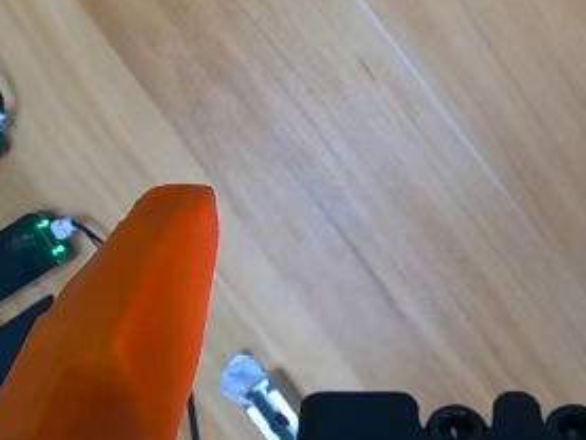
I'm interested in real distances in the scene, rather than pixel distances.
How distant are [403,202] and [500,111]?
0.170ft

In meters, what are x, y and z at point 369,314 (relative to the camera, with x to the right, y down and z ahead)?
(0.031, 0.037, 0.330)

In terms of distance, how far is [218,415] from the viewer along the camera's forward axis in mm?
347

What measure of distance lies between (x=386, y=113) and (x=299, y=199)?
0.159ft

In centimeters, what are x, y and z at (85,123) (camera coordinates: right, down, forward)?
(-8.2, -3.9, 34.8)

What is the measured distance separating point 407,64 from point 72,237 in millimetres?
150

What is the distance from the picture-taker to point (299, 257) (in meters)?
0.334

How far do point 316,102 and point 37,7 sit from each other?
0.394 feet

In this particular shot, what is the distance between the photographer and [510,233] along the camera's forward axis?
1.033 feet

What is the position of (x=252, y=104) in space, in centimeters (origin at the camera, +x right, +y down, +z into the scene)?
(-1.5, -4.6, 33.2)

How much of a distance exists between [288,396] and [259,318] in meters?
0.033

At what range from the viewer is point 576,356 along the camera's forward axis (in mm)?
314

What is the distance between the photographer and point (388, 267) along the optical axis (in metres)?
0.327

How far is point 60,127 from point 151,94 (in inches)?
1.58

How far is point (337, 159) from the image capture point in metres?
0.327

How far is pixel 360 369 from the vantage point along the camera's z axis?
1.092 ft

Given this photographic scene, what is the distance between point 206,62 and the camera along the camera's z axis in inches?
13.17

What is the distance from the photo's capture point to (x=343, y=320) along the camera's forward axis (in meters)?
0.332
